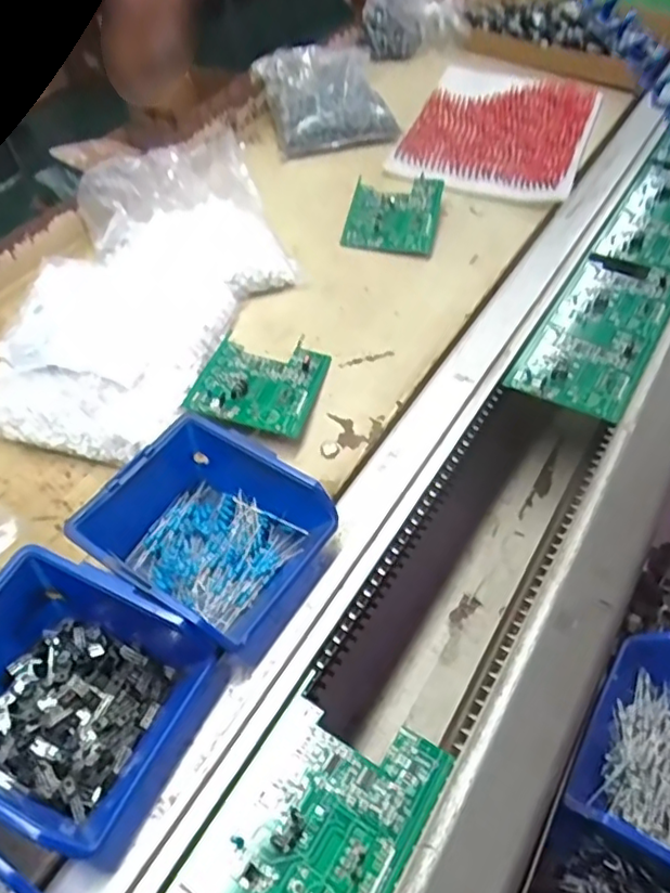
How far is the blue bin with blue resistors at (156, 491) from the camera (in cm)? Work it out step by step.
Edge pixels: (127, 464), (293, 582)
True size: about 13.3 cm
Size in pixels = sqrt((293 - 127)^2 + (582 - 464)^2) = 204 px
Focal length: about 650 px
Depth = focal length * true size / size in pixels = 650 * 13.3 / 204 = 42.4 cm
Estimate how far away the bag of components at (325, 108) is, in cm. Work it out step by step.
Edge pixels: (298, 46), (337, 151)
True size: about 14.8 cm
Size in pixels = sqrt((337 - 298)^2 + (151 - 46)^2) = 112 px
Depth = focal length * true size / size in pixels = 650 * 14.8 / 112 = 85.9 cm
